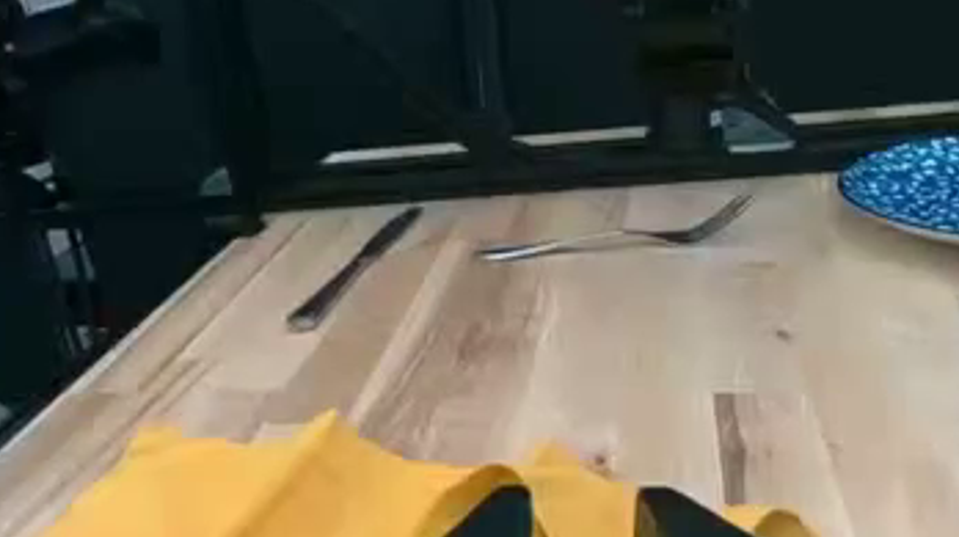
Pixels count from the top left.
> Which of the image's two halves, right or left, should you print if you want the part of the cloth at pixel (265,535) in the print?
Left
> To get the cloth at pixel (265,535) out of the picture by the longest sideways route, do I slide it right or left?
Right
